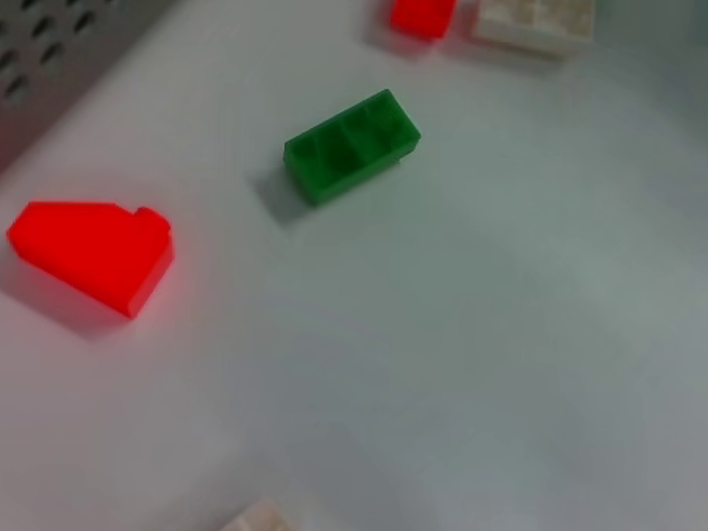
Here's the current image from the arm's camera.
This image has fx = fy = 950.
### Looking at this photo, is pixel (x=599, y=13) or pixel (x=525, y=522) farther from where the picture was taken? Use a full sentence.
Comparing how far pixel (x=599, y=13) and pixel (x=525, y=522) are from the camera, the farther is pixel (x=599, y=13).

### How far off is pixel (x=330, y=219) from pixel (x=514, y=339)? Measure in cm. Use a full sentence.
The direct distance between pixel (x=514, y=339) and pixel (x=330, y=219) works out to 5.6 centimetres.

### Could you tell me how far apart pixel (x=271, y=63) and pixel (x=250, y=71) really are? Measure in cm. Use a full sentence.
The Euclidean distance from pixel (x=271, y=63) to pixel (x=250, y=71) measures 0.6 centimetres.

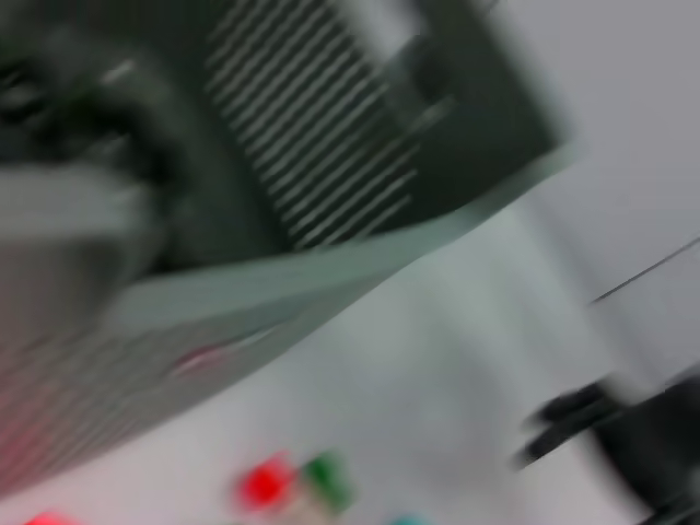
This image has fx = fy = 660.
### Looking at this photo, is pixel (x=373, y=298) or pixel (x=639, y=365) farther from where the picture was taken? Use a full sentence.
Comparing how far pixel (x=373, y=298) and pixel (x=639, y=365) are from the camera, the farther is pixel (x=639, y=365).

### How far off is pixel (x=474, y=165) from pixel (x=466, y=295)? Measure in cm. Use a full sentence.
The direct distance between pixel (x=466, y=295) and pixel (x=474, y=165) works out to 32.8 centimetres.

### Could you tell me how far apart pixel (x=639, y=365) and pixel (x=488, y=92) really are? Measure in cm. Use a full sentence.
The Euclidean distance from pixel (x=639, y=365) to pixel (x=488, y=92) measures 65.4 centimetres.

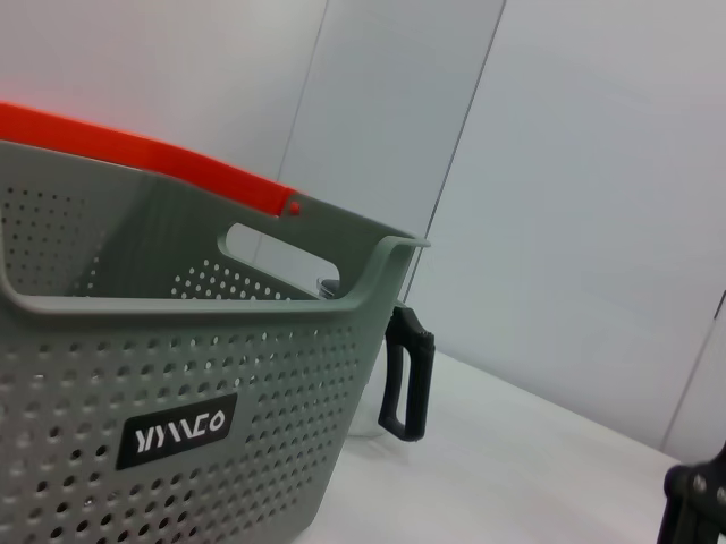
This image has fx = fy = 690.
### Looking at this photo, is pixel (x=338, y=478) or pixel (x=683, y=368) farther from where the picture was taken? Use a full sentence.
Comparing how far pixel (x=338, y=478) and pixel (x=683, y=368) are from the camera, the farther is pixel (x=683, y=368).

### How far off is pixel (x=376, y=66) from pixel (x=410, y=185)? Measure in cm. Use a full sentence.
The direct distance between pixel (x=410, y=185) and pixel (x=376, y=66) works out to 19.0 centimetres.

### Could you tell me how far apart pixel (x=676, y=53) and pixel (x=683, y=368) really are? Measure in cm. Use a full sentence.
The Euclidean distance from pixel (x=676, y=53) to pixel (x=683, y=368) measures 38.8 centimetres.

